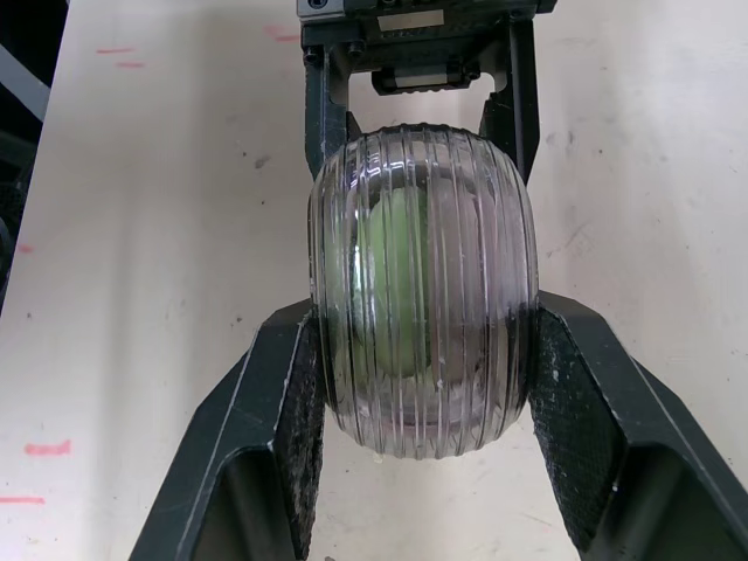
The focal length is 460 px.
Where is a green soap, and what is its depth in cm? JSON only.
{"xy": [388, 227], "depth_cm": 8.1}
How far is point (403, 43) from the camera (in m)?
0.141
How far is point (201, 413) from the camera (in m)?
0.065
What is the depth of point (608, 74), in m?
0.221
